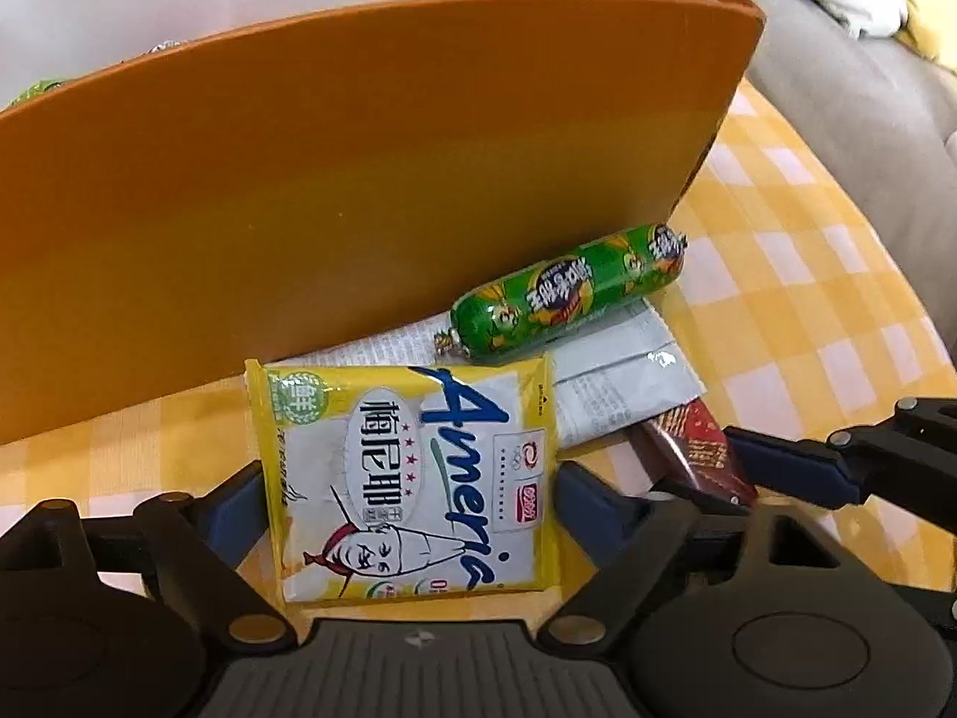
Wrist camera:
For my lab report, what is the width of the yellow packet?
Approx. 7.4 cm.

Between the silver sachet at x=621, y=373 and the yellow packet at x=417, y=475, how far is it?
Approx. 7.2 cm.

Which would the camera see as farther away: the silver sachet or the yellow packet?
The silver sachet.

